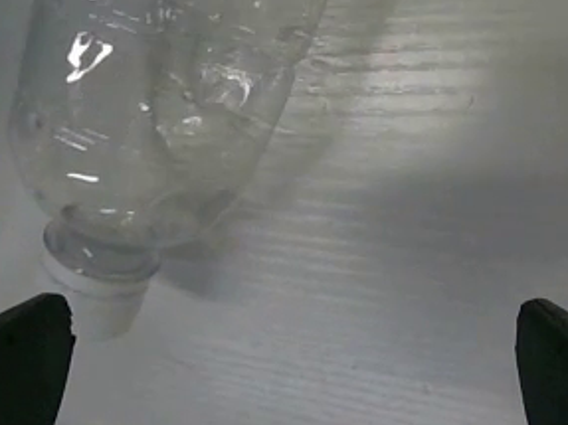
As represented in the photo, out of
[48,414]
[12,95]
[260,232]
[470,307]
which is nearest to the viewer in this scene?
[48,414]

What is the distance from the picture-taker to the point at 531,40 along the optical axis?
18.7 centimetres

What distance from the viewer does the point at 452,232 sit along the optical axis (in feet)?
0.677

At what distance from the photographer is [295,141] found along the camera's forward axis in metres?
0.221

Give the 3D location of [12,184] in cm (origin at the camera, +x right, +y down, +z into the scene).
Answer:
(-9.3, -0.9, 27.1)

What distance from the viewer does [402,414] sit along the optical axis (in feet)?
0.737

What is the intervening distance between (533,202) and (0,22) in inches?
7.02

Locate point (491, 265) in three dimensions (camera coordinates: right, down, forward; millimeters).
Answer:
(55, 14, 204)

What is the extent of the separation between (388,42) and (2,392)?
0.130 meters

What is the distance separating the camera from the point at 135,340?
0.860 ft

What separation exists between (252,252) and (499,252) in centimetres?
7.4

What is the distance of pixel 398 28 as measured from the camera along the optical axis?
0.201m

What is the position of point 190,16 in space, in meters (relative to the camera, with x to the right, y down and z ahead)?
(-0.027, -0.057, 0.227)

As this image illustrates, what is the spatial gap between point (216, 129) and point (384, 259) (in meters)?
0.063

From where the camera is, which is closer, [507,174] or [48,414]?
[48,414]

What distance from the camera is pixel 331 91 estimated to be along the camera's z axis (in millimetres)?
213

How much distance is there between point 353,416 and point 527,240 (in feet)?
0.250

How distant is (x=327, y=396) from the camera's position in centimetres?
23.4

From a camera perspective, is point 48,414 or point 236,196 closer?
point 48,414

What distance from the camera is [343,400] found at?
0.232m

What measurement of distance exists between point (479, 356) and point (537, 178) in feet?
0.171

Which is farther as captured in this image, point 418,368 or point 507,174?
point 418,368

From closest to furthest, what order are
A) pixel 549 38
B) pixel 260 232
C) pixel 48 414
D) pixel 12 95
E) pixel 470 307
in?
pixel 48 414 < pixel 549 38 < pixel 470 307 < pixel 260 232 < pixel 12 95
